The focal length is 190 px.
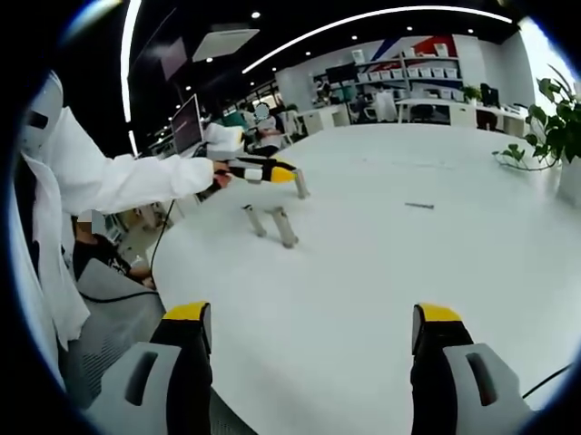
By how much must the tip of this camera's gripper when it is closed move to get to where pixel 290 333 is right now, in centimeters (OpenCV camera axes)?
(-1.6, 5.8, 5.5)

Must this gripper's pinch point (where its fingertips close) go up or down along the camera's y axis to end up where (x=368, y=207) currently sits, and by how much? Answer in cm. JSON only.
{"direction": "up", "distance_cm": 8.6}

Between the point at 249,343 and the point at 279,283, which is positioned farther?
the point at 279,283

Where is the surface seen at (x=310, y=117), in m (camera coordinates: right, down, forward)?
(0.161, -1.960, 3.229)

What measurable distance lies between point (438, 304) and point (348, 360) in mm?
109

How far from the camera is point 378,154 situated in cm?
52.4

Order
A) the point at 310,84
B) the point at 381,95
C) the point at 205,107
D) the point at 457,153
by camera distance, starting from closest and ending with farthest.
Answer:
the point at 457,153, the point at 205,107, the point at 381,95, the point at 310,84

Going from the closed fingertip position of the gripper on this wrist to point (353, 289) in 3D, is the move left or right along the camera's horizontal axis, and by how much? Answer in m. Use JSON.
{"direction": "right", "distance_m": 0.055}

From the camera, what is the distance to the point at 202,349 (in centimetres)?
6.8

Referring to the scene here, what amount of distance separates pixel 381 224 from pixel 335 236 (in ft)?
0.245

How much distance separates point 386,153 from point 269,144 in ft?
7.219

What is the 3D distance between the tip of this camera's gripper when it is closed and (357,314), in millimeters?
83

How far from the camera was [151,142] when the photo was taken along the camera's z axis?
3.811 metres

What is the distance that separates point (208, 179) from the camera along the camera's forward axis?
33.7 cm

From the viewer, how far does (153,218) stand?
9.400 feet

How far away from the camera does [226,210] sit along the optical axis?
1.635 ft

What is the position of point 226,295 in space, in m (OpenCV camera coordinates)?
(-0.110, 0.107, 0.249)

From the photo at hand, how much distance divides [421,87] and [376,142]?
4736 millimetres

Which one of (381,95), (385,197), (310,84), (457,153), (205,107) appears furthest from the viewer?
(310,84)

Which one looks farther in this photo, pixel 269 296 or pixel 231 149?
pixel 231 149

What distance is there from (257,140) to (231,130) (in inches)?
95.36

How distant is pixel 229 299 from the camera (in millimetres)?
242

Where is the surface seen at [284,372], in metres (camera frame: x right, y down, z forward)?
(-0.017, 0.146, 0.145)

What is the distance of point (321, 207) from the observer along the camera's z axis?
1.208 feet

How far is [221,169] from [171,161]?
0.106m

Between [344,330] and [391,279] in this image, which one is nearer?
[344,330]

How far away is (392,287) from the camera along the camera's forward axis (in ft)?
0.621
